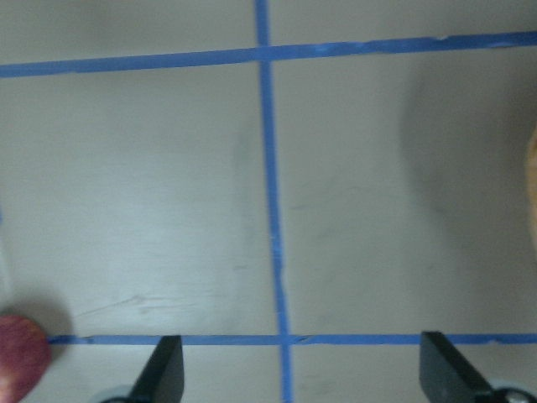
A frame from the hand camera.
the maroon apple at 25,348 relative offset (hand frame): 224 millimetres to the left / 88 millimetres down / 165 millimetres forward
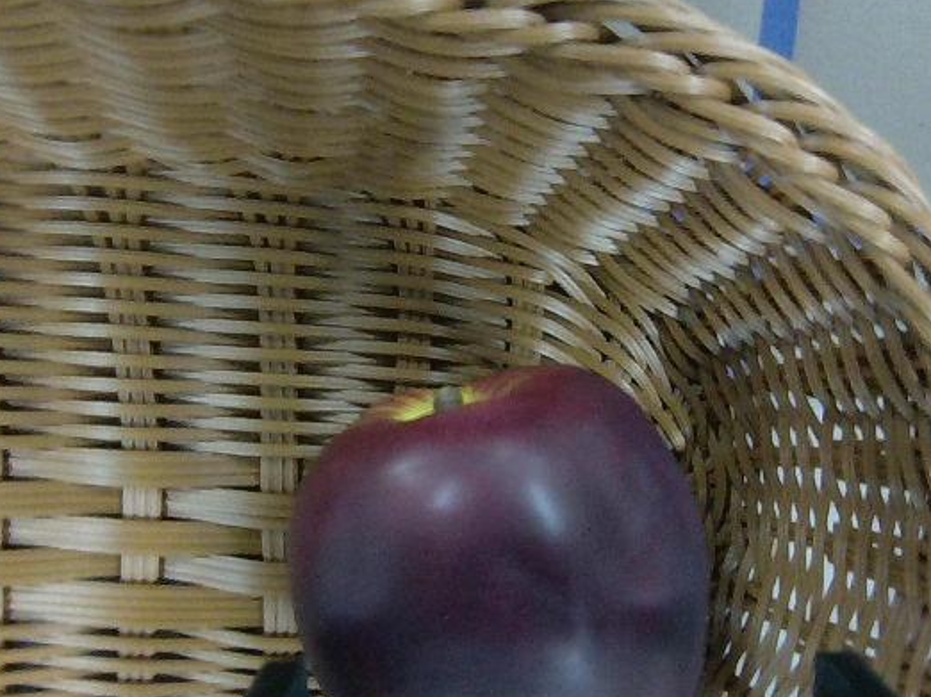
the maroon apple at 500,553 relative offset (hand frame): 11 millimetres to the left / 27 millimetres up / 8 millimetres back
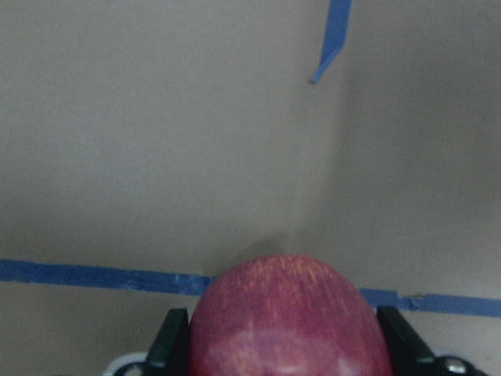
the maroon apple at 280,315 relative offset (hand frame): 3 millimetres to the left / 21 millimetres up / 41 millimetres back
